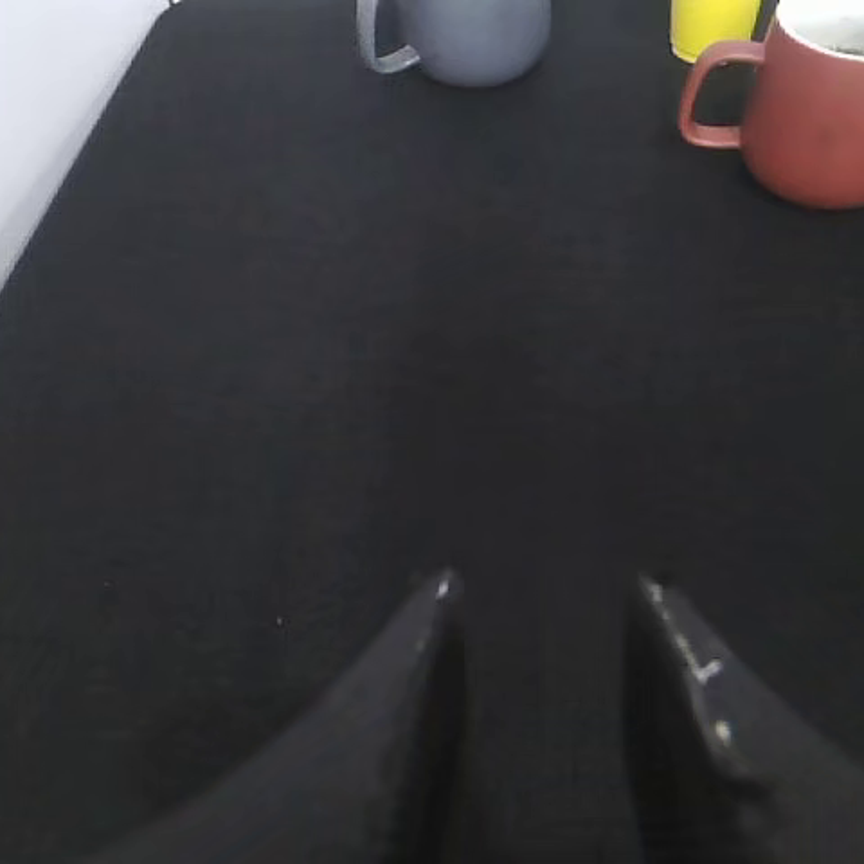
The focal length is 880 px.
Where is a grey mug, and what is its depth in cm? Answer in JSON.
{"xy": [470, 33], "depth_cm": 49.6}
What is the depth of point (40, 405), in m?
0.36
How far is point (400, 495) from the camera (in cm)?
33.2
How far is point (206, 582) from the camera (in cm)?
31.0
